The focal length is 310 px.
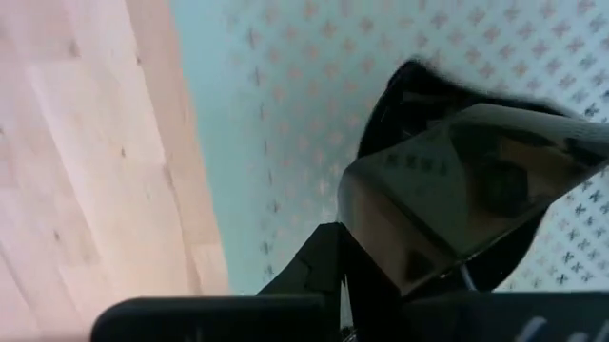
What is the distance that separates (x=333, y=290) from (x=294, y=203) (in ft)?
0.333

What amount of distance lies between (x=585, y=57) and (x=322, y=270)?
169 mm

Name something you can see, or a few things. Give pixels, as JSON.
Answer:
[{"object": "mini plate", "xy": [402, 106]}]

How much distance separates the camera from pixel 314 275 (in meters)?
0.065

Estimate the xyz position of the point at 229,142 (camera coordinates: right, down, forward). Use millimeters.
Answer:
(-37, -15, 146)

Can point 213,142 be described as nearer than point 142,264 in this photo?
Yes

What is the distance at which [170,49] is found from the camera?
252mm

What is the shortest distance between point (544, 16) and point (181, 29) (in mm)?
159

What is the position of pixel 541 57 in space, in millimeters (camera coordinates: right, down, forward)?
(111, -55, 143)

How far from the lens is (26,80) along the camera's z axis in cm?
25.2

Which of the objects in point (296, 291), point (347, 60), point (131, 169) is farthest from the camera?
point (131, 169)

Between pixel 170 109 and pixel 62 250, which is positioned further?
pixel 62 250

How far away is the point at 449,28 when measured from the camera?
0.135 m

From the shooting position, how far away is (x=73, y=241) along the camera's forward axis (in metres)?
0.314

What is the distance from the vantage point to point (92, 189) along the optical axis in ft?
0.964

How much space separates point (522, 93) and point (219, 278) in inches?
12.85

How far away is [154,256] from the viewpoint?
0.329 meters

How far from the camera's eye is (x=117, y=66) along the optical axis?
0.253 m
